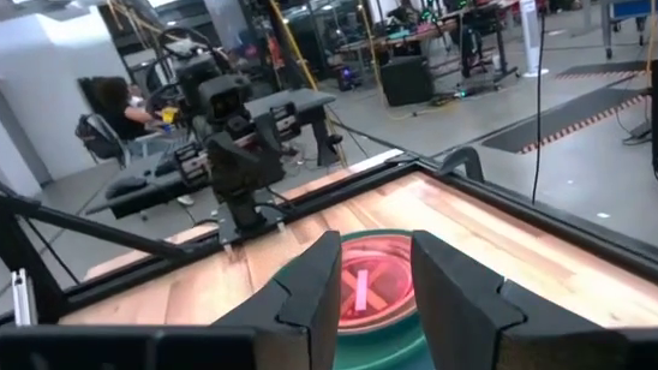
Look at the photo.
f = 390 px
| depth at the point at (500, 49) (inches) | 158.6 |
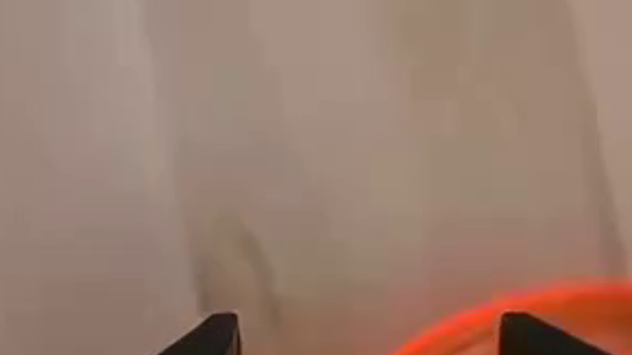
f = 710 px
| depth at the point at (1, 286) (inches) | 5.4 |
